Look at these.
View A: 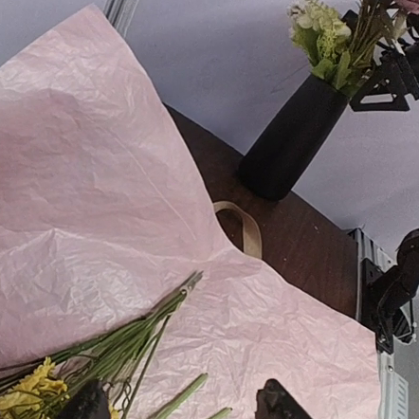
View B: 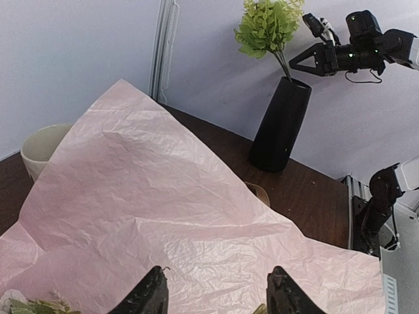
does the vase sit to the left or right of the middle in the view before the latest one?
Right.

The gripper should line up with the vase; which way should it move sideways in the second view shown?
Right.

